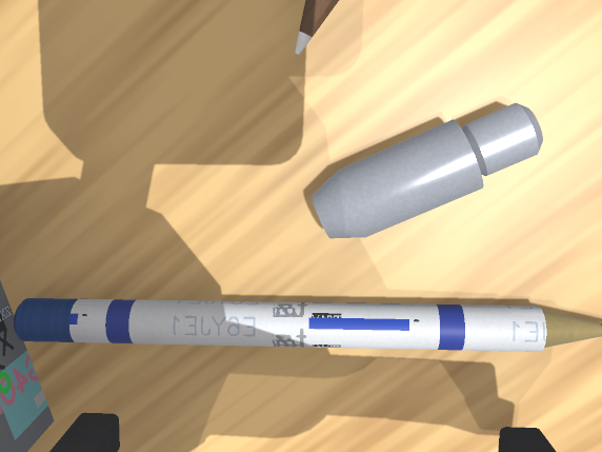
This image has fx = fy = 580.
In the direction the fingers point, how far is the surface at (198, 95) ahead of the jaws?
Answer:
Approx. 10 millimetres.
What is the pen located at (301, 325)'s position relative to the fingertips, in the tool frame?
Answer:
Left by 1 millimetre, up by 26 millimetres, forward by 2 millimetres.
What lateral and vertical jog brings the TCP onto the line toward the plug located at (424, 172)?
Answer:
Right by 23 millimetres, up by 60 millimetres.
